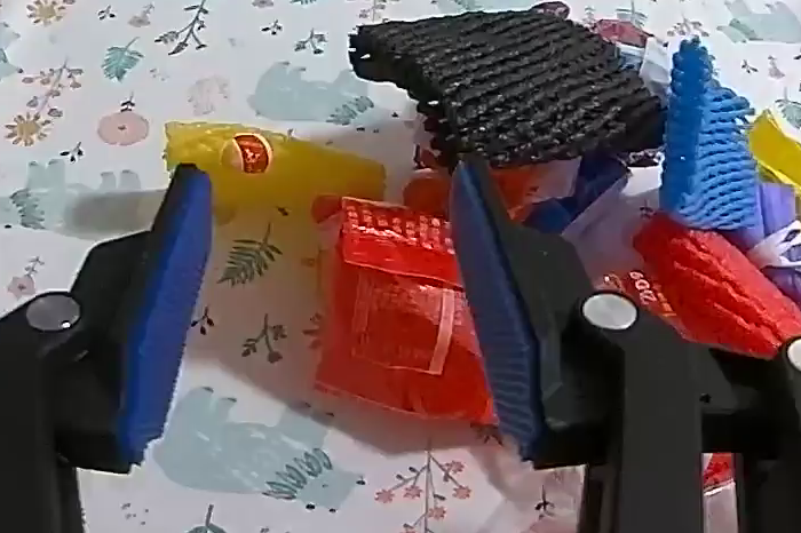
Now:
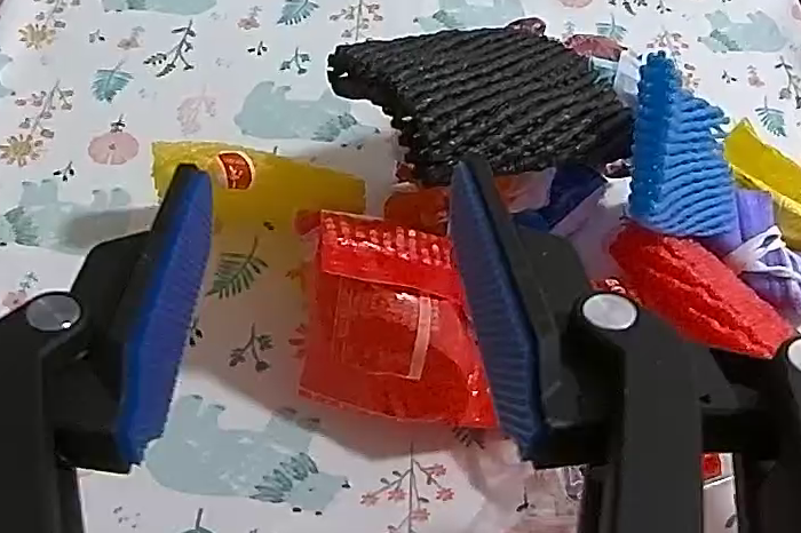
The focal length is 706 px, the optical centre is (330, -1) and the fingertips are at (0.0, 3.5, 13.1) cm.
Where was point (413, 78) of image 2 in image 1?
[439, 61]
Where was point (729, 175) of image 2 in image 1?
[753, 167]
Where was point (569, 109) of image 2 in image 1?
[598, 96]
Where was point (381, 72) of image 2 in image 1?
[406, 54]
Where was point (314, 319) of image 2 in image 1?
[330, 310]
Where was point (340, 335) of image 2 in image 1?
[358, 327]
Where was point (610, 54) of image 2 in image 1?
[636, 40]
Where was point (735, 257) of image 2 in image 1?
[758, 252]
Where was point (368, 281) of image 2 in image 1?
[390, 272]
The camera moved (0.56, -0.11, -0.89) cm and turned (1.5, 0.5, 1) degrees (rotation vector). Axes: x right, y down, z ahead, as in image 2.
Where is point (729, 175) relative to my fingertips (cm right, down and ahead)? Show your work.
Same point in image 1: (753, 167)
Lens distortion: too large to triangulate
Estimated depth ≈ 24.6 cm
Right of the camera ≈ 16.1 cm
Down from the camera ≈ 7.1 cm
From the fingertips = (right, down, depth) - fingertips = (16.1, 7.1, 24.6) - (0.0, 3.5, 13.1) = (16.1, 3.6, 11.5) cm
Between the fingers? no
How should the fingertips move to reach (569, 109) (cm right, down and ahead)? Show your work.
Same point in image 1: (598, 96)
Lens distortion: too large to triangulate
Estimated depth ≈ 21.8 cm
Right of the camera ≈ 7.7 cm
Down from the camera ≈ 3.6 cm
From the fingertips = (right, down, depth) - fingertips = (7.7, 3.6, 21.8) - (0.0, 3.5, 13.1) = (7.7, 0.1, 8.7) cm
Between the fingers? no
